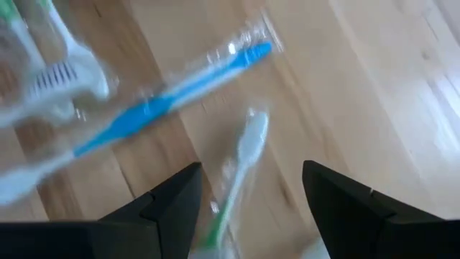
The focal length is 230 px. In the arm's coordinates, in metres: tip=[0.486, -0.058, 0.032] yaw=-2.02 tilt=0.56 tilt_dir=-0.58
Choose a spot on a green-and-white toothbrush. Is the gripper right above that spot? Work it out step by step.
Green-and-white toothbrush: at (237, 173)
Where the gripper would land: (247, 171)
Gap right in the image ≈ -0.006 m
Gap up in the image ≈ -0.001 m
Image right, in the arm's axes = (cos(yaw), sin(yaw)) = (cos(-2.02), sin(-2.02)) = (-0.434, -0.901)
Image up, in the arm's axes = (-sin(yaw), cos(yaw)) = (0.901, -0.434)
Move = gap right × image right + gap up × image up = -0.006 × (-0.434, -0.901) + (-0.001) × (0.901, -0.434) = (0.002, 0.006) m
Target = tip + move = (0.486, -0.058) + (0.002, 0.006) = (0.488, -0.052) m
Length of the move = √(0.002² + 0.006²) = 0.006 m
Lined up (within 0.02 m)? 0.006 < 0.02, so yes
